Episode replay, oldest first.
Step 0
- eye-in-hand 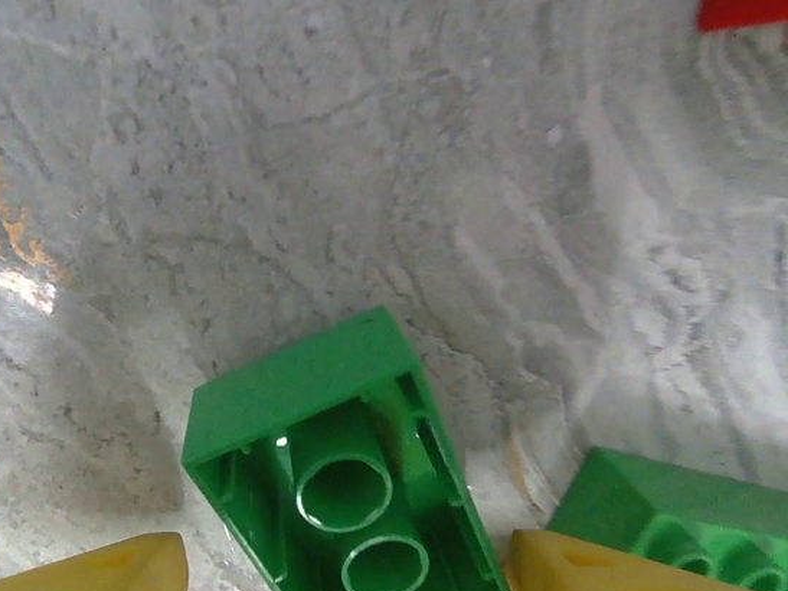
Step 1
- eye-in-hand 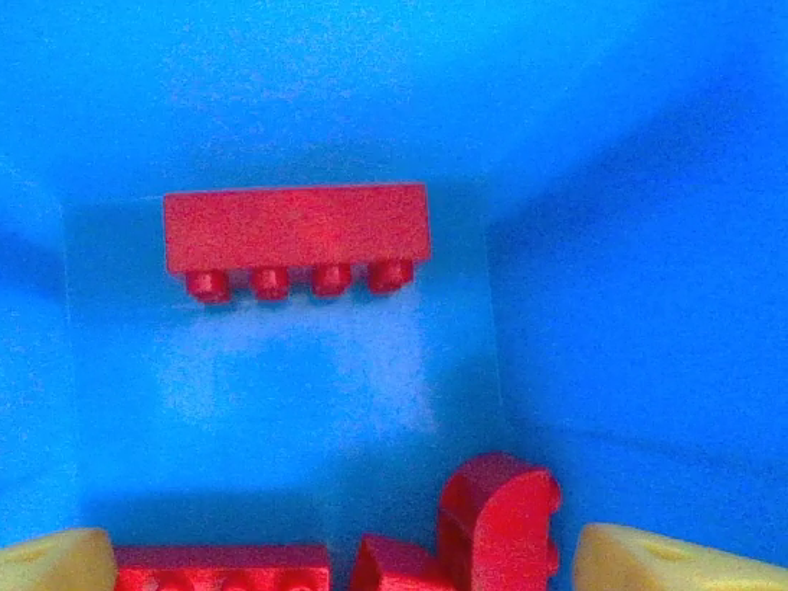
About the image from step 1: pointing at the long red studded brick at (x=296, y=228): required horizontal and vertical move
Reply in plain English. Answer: About 1.1 cm to the left and 3.8 cm up.
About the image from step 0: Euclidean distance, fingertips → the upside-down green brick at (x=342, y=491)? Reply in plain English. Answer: Looks like 1.8 cm.
